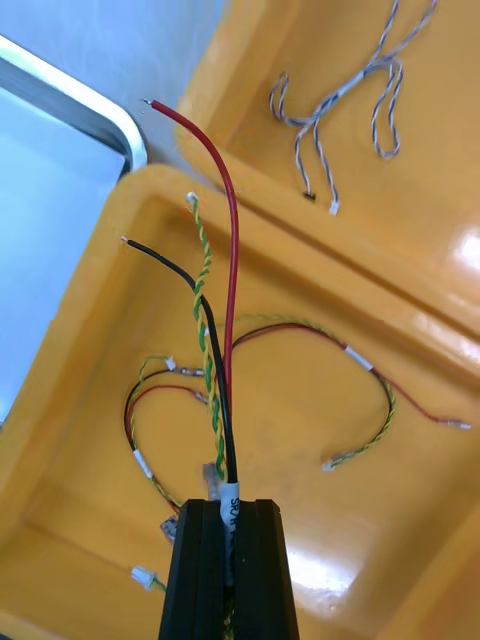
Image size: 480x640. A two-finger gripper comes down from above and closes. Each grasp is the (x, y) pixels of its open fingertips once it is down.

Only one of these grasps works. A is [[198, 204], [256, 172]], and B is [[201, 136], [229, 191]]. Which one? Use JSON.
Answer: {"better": "A", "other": "too_narrow"}

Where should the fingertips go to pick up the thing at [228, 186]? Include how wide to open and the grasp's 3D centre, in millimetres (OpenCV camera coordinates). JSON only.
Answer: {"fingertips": [[194, 182], [243, 154]], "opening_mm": 27, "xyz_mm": [-6, -72, 188]}

